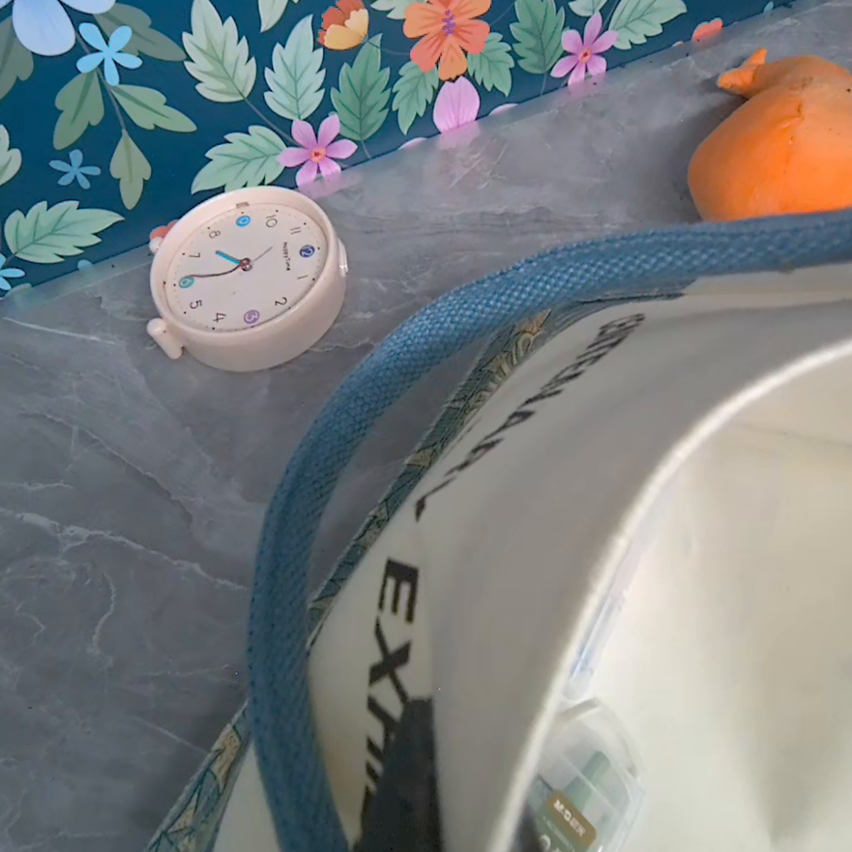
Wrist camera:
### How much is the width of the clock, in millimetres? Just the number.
129

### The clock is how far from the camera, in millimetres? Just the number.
434

